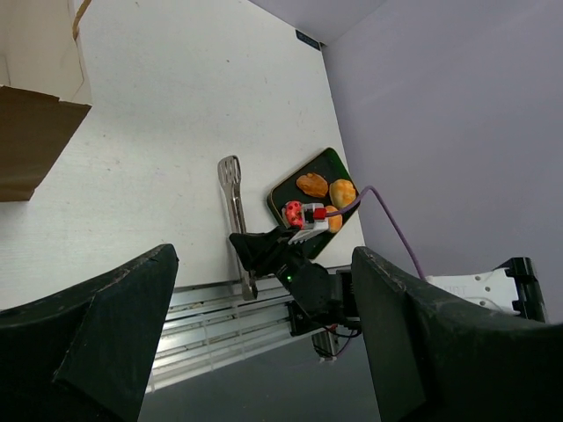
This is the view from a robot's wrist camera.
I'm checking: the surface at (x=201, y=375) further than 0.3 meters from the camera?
Yes
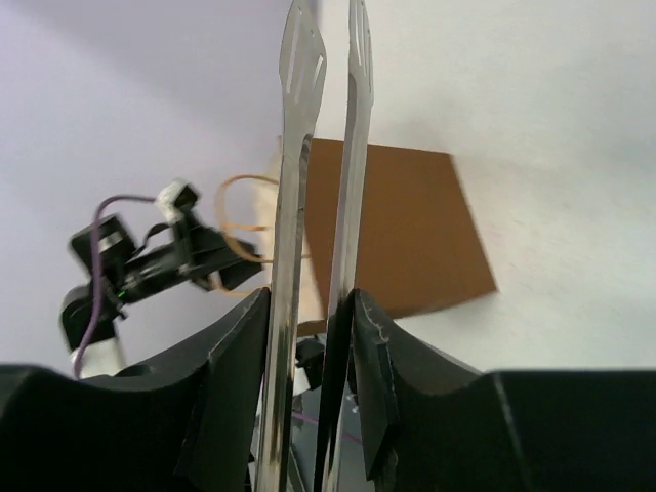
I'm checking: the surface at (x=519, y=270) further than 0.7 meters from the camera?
No
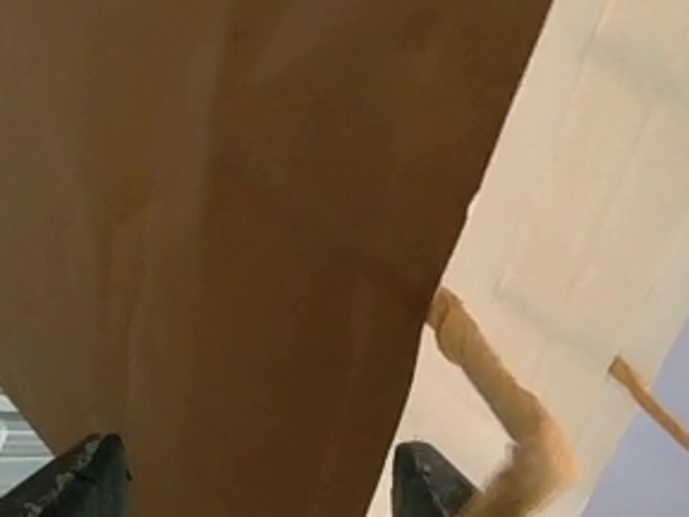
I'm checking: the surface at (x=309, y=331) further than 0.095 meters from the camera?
Yes
